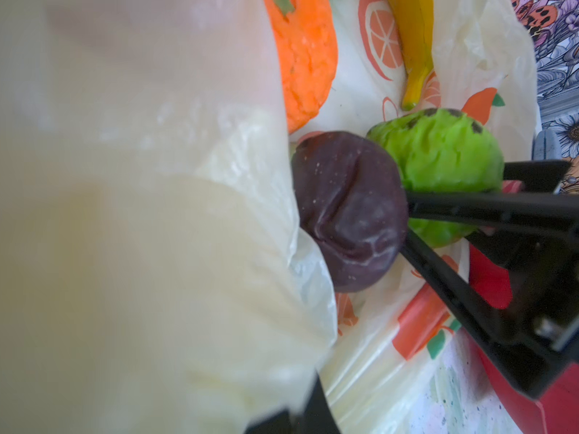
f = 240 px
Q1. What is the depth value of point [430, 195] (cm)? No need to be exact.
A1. 10 centimeters

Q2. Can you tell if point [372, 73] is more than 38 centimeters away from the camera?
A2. No

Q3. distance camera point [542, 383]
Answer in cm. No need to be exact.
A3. 8 centimeters

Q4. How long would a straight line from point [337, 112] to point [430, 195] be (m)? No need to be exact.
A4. 0.08 meters

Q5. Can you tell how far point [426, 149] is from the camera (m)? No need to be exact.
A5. 0.10 meters

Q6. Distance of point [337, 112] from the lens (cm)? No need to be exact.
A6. 15 centimeters

